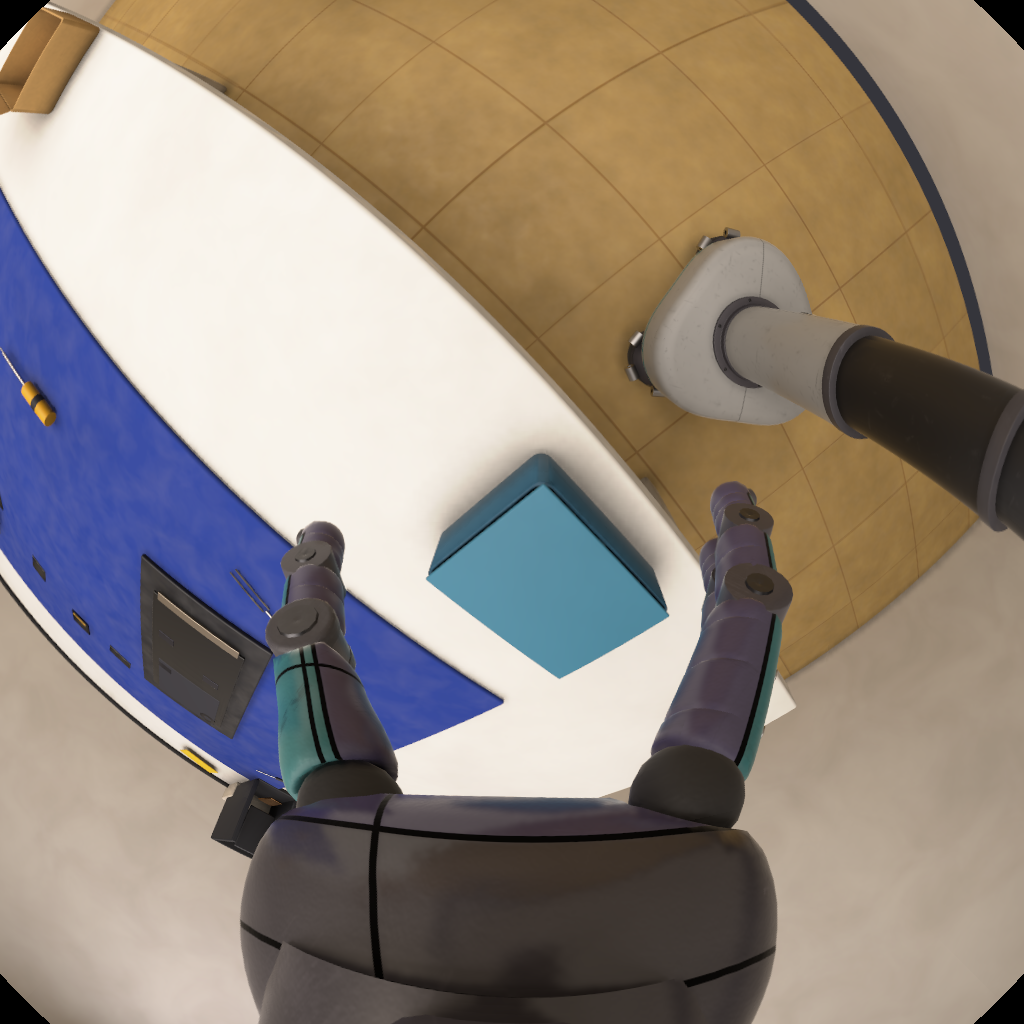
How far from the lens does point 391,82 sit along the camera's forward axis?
0.601 m

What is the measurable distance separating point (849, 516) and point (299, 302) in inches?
64.09

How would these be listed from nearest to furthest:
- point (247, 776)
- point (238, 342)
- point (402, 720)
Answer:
point (238, 342) → point (402, 720) → point (247, 776)

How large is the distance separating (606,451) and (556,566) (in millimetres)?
96

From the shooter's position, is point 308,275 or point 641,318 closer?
point 308,275

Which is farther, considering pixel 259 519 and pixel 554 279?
pixel 554 279

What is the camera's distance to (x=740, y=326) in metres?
0.610

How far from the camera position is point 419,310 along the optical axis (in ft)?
0.859

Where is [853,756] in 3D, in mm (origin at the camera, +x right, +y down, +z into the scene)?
(1377, 986, 1063)

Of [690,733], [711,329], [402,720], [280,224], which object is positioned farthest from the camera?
[711,329]

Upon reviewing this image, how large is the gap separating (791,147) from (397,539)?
4.316 feet

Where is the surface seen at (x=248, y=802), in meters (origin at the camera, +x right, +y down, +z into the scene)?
(-0.609, 0.671, 0.657)

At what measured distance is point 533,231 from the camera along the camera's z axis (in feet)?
2.678

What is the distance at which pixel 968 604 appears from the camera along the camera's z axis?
3.193 feet

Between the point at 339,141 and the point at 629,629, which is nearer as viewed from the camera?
the point at 629,629

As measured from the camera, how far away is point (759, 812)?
120.7 cm

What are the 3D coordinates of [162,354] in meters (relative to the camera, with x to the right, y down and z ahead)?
(-0.326, -0.147, 0.271)

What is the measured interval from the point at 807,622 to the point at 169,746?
230.1 cm

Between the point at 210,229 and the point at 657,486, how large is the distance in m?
1.133

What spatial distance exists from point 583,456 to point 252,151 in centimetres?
37.0

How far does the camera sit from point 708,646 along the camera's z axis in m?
0.048

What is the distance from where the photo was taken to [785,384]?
1.646 ft

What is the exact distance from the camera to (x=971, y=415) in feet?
0.619
